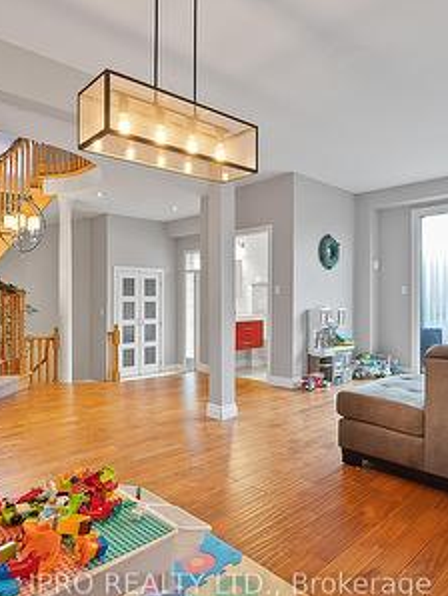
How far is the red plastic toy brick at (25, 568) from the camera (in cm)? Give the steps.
Opposite edges: (8, 566), (39, 566)
Real size ≈ 7.6 cm
Apparent size = 39 - 8 = 31 px
Focal length ≈ 420 px
Distance from the camera = focal length × real size / apparent size = 420 × 7.6 / 31 = 103.0 cm
